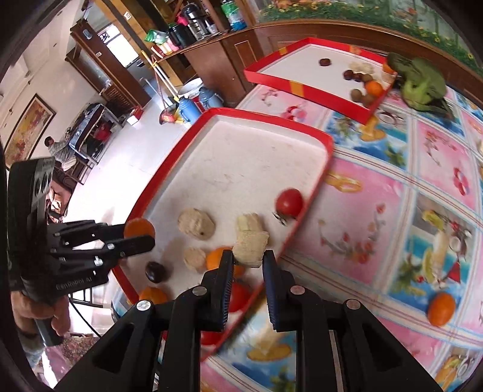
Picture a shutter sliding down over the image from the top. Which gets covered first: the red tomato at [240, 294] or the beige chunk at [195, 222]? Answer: the beige chunk
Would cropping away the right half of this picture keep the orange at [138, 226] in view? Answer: yes
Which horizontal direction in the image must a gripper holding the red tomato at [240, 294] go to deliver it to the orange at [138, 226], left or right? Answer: left
